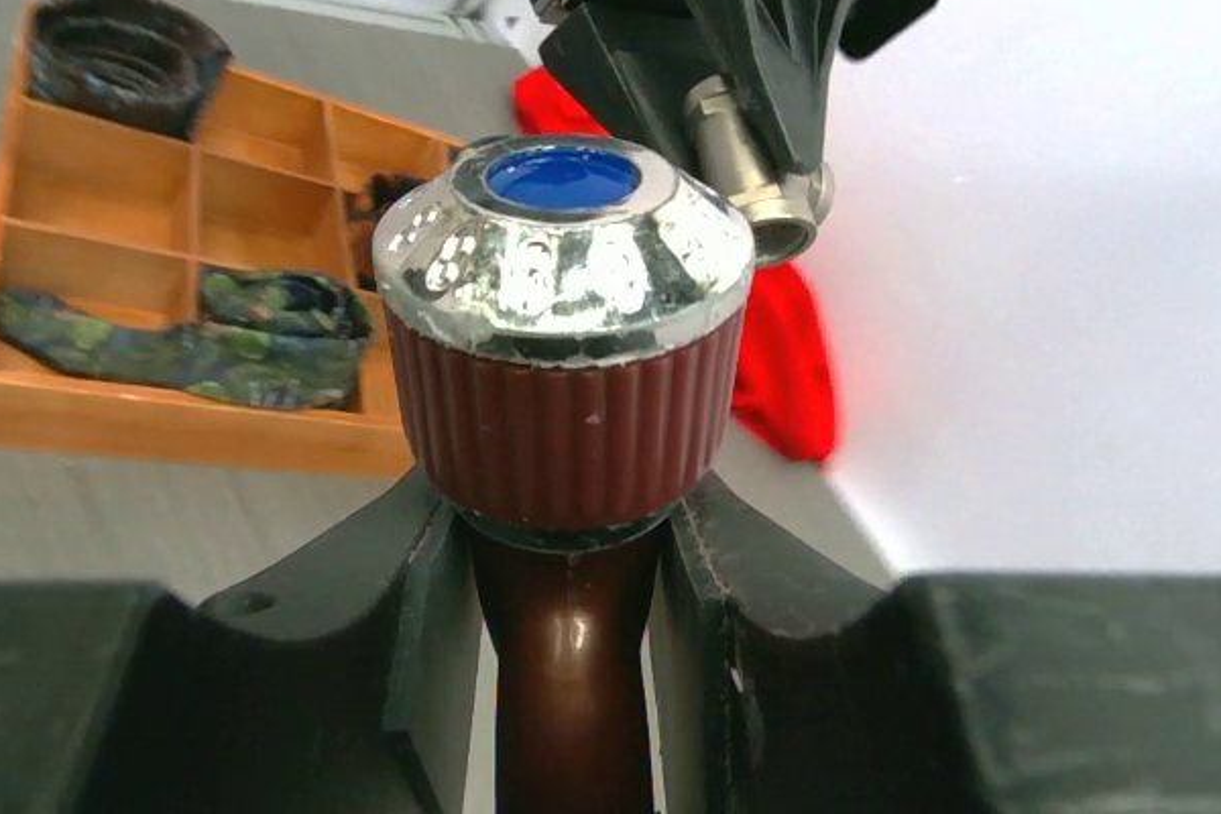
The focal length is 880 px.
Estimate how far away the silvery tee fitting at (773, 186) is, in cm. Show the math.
Actual size ≈ 4.9 cm
Opposite edges: (704, 82), (811, 243)
Size in pixels = √((811 − 704)² + (243 − 82)²) = 193 px
Distance = focal length × actual size / size in pixels = 880 × 4.9 / 193 = 22.3 cm
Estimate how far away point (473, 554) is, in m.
0.107
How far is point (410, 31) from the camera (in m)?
0.800
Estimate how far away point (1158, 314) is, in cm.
58.7
